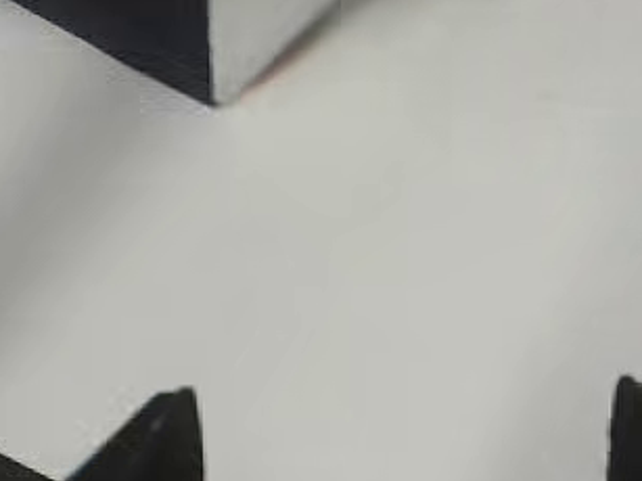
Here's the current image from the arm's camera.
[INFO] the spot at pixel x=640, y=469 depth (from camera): 10 cm
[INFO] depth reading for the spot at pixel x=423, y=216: 39 cm
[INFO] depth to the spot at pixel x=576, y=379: 35 cm
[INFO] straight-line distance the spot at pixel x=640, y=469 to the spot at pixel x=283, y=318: 28 cm
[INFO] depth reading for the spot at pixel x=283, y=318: 38 cm
